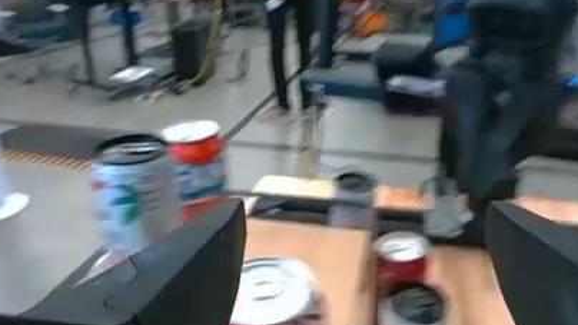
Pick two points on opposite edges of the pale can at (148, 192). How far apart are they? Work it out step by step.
True span: about 5.2 cm
Edge pixels: (98, 202), (175, 187)
Apparent span = sqrt((175 - 98)^2 + (202 - 187)^2) = 78 px
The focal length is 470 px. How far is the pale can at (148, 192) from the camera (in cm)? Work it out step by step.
Distance = focal length * true span / apparent span = 470 * 5.2 / 78 = 31.3 cm
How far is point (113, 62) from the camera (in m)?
4.67
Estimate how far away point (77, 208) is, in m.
2.42
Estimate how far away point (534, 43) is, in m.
0.29
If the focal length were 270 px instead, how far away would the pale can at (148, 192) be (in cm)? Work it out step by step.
Distance = focal length * true span / apparent span = 270 * 5.2 / 78 = 18.0 cm
